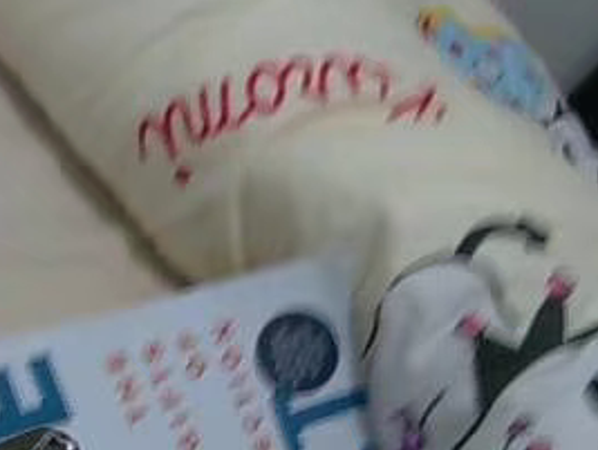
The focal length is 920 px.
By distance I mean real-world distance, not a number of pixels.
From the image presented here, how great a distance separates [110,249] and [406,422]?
0.165 meters

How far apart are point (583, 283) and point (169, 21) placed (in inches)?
8.58

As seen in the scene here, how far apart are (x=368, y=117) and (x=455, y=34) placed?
41.1 centimetres

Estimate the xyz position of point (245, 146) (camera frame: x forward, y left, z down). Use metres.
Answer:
(0.400, 0.024, -0.033)

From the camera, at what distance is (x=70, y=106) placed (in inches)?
17.33

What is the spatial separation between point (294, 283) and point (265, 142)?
65 millimetres

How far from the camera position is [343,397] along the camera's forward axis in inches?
14.57

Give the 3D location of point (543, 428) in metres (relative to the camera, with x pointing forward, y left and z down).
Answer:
(0.326, -0.088, 0.074)

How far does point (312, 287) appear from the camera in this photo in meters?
0.373

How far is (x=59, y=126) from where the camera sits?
0.447 meters

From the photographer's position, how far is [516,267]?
14.36 inches

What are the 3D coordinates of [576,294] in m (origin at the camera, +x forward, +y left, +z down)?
(0.365, -0.110, 0.028)

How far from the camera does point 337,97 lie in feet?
1.360

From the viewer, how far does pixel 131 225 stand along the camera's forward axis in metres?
0.449

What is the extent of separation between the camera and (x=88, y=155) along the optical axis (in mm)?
438

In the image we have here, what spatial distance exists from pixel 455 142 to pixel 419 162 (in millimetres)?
33

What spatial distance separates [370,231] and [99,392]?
12.6cm

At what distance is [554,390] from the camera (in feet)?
1.096
